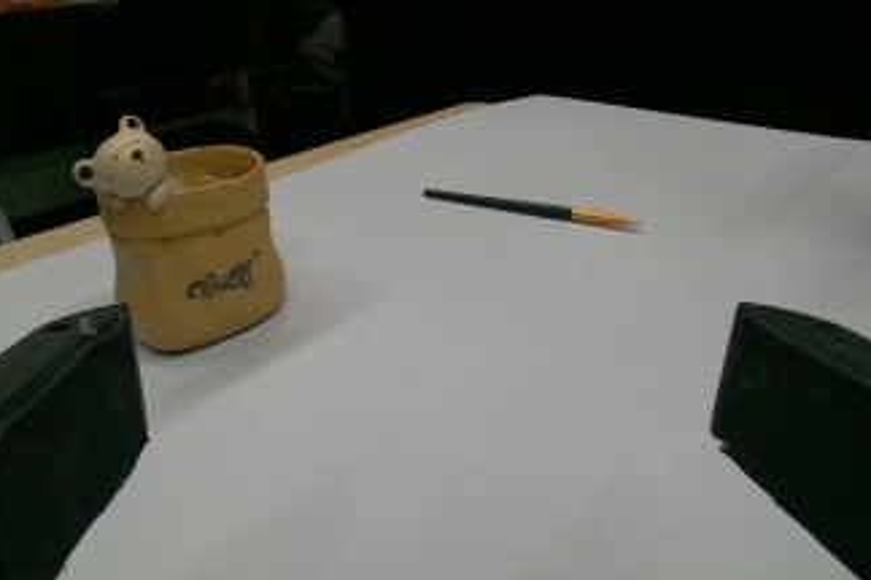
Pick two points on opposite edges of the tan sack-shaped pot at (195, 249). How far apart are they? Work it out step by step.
Real span ≈ 9.2 cm
Edges: (160, 144), (226, 335)
Apparent span = sqrt((226 - 160)^2 + (335 - 144)^2) = 202 px
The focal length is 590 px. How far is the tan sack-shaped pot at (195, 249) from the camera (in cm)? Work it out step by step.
Depth = focal length * real span / apparent span = 590 * 9.2 / 202 = 26.9 cm
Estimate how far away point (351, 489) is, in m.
0.21
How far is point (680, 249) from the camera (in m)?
0.35
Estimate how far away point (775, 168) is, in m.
0.45
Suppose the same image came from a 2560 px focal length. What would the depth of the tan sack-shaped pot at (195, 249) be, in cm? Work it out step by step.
Depth = focal length * real span / apparent span = 2560 * 9.2 / 202 = 116.6 cm
